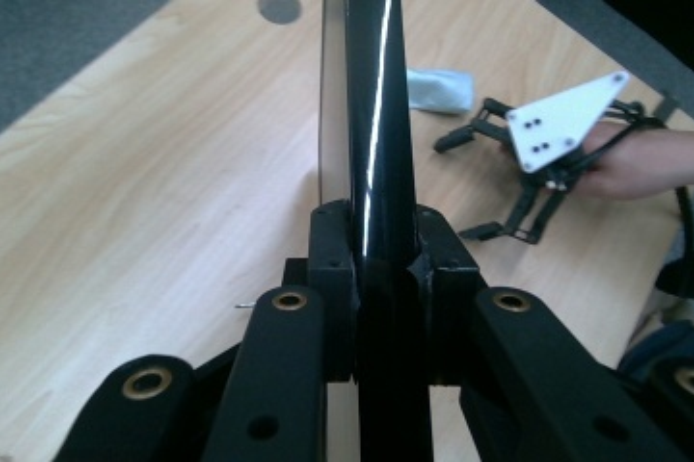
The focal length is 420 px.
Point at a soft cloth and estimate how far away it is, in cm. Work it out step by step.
Pixel: (440, 87)
Edge pixels: (439, 110), (441, 70)
Size in the image = √((441 - 439)² + (110 - 70)²) = 40 px
True size ≈ 4.1 cm
Distance from the camera = focal length × true size / size in the image = 420 × 4.1 / 40 = 43.0 cm
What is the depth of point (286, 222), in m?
0.40
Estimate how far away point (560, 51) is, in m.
0.52
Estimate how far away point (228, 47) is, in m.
0.44
